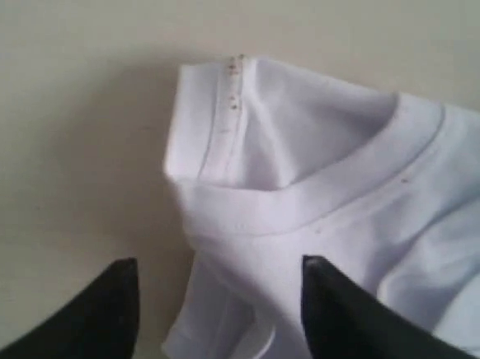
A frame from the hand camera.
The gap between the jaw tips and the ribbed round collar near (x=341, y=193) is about 9.5 centimetres.
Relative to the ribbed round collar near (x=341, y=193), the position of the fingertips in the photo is lower.
